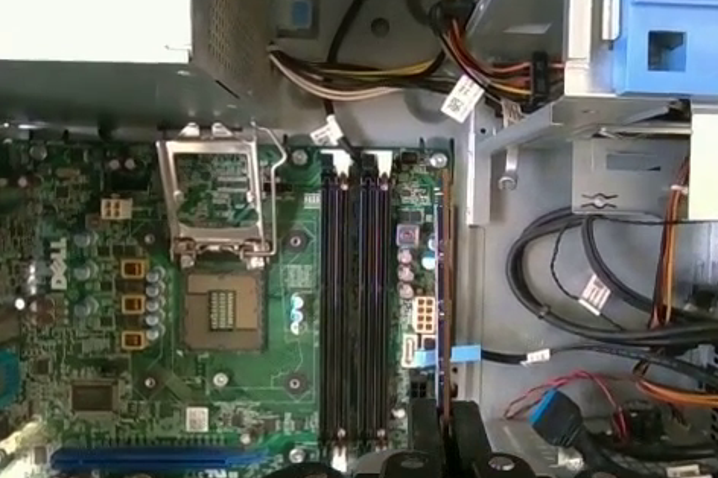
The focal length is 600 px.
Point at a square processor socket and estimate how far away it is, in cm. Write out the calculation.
Location: (224, 302)
Endpoints: (183, 312), (262, 312)
Apparent size = 262 - 183 = 79 px
True size ≈ 4.1 cm
Depth = focal length * true size / apparent size = 600 * 4.1 / 79 = 31.1 cm
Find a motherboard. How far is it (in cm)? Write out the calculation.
Location: (183, 370)
Endpoints: (15, 366), (434, 366)
Apparent size = 434 - 15 = 419 px
True size ≈ 21.8 cm
Depth = focal length * true size / apparent size = 600 * 21.8 / 419 = 31.2 cm
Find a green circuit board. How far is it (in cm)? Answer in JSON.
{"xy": [146, 352], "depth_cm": 31.3}
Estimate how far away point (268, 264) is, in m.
0.313
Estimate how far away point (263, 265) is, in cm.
31.2
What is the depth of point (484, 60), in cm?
29.6
